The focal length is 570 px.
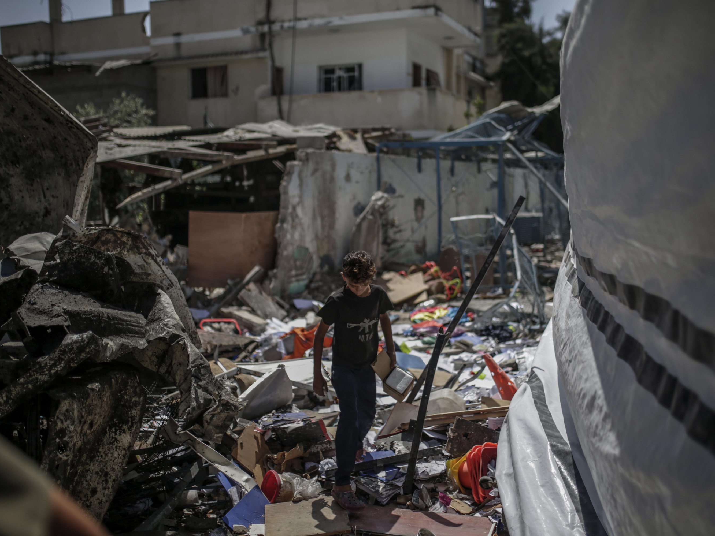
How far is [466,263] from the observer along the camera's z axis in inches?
413

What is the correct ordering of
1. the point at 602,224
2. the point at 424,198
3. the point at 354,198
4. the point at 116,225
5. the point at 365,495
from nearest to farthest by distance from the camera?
1. the point at 602,224
2. the point at 365,495
3. the point at 116,225
4. the point at 354,198
5. the point at 424,198

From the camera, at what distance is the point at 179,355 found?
2840 millimetres

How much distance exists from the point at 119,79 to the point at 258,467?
19014mm

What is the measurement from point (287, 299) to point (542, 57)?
2108 cm

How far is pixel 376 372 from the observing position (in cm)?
382

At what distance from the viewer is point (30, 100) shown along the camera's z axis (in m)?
4.50

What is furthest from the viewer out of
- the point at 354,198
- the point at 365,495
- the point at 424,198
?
the point at 424,198

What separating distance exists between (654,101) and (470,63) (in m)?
25.4

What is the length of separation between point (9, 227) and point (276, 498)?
295cm

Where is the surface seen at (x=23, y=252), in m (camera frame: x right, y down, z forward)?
(-2.17, -0.10, 3.74)

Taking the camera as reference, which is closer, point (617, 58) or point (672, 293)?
point (672, 293)

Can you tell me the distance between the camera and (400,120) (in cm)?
1733

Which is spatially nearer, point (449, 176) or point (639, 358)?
point (639, 358)

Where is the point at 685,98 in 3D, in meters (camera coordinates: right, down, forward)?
(0.64, -0.33, 1.10)

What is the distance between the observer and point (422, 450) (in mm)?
3892

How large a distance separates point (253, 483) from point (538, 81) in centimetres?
2521

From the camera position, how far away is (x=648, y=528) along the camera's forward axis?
4.22ft

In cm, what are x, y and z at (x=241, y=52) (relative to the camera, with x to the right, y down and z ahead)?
(-377, -703, 1870)

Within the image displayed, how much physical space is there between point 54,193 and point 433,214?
9515mm

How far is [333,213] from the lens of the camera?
34.4 ft

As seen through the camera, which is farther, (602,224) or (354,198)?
(354,198)

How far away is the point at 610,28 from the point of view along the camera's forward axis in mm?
1482
